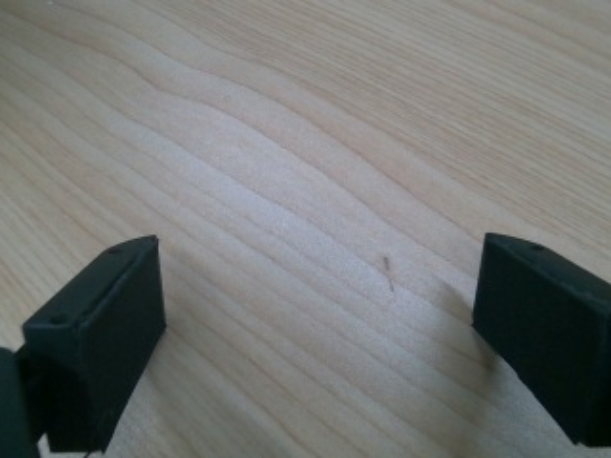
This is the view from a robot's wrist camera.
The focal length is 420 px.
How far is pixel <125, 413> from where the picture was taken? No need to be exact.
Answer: Around 10 centimetres
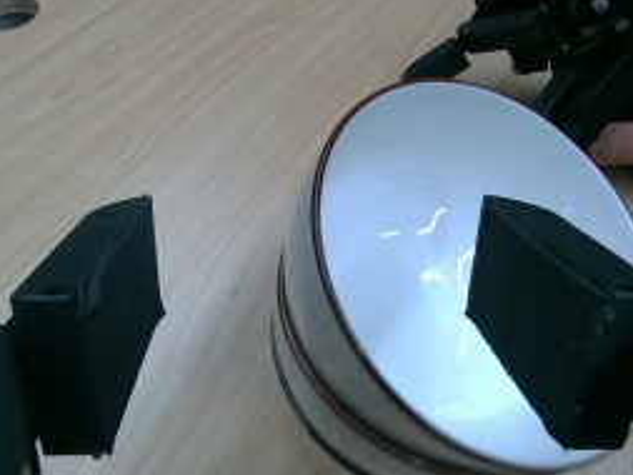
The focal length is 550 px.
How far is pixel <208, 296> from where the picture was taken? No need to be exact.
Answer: Around 27 centimetres
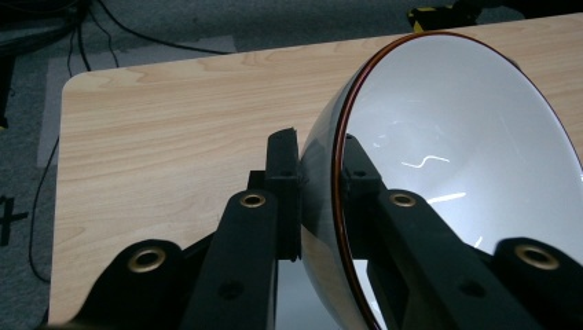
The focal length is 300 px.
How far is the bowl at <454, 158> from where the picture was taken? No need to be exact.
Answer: Around 17 centimetres
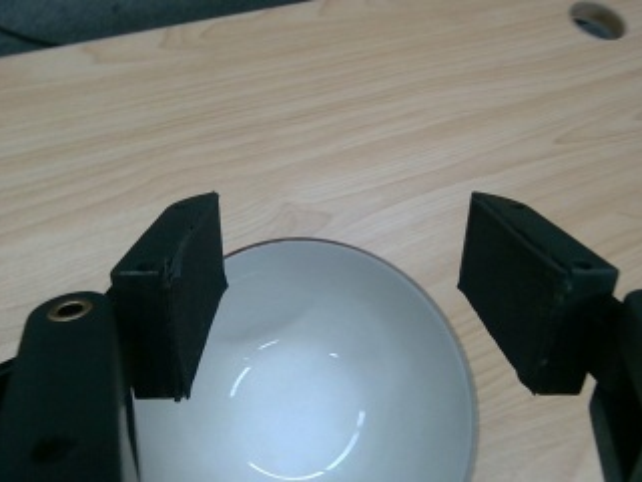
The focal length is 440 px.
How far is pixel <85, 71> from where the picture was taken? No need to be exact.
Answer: Around 29 centimetres
